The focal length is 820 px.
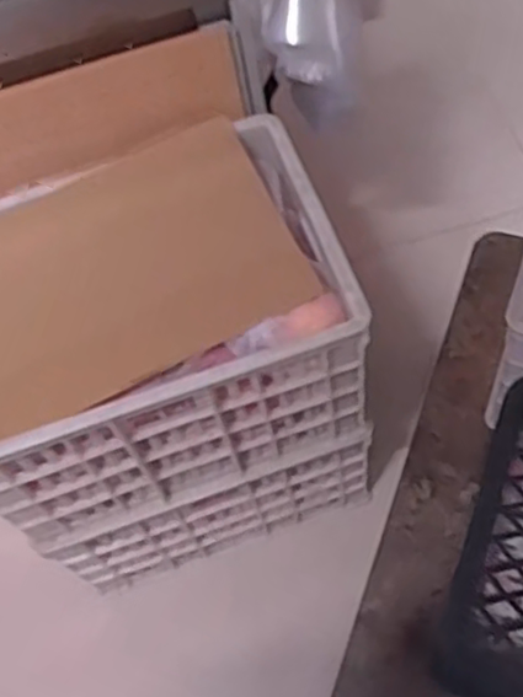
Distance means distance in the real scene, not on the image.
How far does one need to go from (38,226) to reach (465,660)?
2.325 ft

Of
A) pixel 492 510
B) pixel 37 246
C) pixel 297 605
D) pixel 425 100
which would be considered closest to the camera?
pixel 492 510

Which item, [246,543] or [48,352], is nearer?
[48,352]

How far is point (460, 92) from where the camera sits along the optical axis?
1.779 metres

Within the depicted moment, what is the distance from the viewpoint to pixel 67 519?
3.654 feet

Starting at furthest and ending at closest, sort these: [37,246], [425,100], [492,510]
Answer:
[425,100] > [37,246] > [492,510]

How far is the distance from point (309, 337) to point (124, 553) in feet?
1.852

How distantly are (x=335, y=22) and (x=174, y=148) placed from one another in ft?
0.823

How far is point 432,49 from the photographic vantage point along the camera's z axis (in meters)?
1.742

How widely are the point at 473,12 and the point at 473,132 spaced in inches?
9.82

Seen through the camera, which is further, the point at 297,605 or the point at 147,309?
the point at 297,605

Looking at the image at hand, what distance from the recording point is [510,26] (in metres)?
1.757

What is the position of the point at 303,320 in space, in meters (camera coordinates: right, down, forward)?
(0.048, -0.033, 0.942)

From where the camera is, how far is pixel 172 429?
1.001m

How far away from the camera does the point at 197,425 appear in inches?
40.02

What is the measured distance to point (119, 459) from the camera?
1.022 m

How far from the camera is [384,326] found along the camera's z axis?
1735 millimetres

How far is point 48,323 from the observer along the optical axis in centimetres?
101.1

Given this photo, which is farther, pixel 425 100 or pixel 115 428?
pixel 425 100

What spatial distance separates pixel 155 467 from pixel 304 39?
56.0 cm

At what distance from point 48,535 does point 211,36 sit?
68.8 cm

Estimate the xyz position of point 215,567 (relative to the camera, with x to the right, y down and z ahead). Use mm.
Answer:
(-79, 380, 1444)

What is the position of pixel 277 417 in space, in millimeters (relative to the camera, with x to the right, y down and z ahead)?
(20, 87, 1047)
